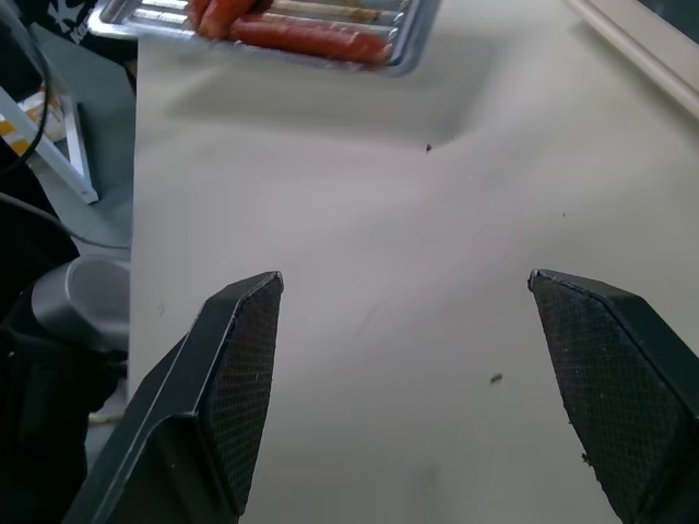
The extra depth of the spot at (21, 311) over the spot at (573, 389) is 338 millimeters.
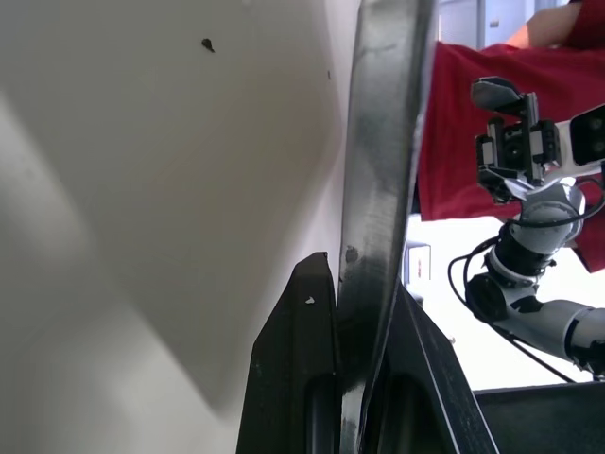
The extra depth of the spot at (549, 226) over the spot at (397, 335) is 306 millimeters.
